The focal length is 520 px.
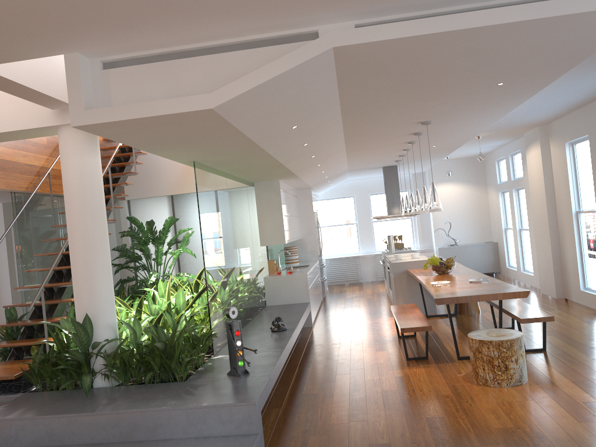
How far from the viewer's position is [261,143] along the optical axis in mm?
4458

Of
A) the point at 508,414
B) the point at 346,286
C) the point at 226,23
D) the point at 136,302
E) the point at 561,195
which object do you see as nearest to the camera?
the point at 226,23

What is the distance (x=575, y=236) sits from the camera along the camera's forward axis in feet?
24.3

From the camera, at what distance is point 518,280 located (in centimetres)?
1031

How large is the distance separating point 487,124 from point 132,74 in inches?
179

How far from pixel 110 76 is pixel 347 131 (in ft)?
9.98

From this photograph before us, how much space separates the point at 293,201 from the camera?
9.47 m

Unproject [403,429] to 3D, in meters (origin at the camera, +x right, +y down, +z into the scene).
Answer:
(0.76, 1.48, 3.71)

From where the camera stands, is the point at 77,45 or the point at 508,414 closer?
the point at 77,45

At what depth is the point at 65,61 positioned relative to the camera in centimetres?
312

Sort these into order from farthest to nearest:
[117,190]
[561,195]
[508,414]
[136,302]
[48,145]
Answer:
1. [561,195]
2. [117,190]
3. [48,145]
4. [136,302]
5. [508,414]

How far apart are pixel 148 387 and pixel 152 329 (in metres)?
0.54

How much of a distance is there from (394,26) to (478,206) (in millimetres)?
9786

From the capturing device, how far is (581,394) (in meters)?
4.03

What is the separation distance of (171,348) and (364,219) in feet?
29.6

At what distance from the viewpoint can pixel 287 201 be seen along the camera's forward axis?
8615mm

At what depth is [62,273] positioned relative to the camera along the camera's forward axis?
19.4 feet

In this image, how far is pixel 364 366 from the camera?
17.7 ft

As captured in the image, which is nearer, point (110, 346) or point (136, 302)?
point (110, 346)

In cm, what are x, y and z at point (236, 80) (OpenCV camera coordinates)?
(-36, -83, 300)

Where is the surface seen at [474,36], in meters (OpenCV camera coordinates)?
(1.03, -1.09, 3.01)

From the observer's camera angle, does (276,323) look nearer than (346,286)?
Yes

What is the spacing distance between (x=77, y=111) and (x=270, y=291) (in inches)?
203
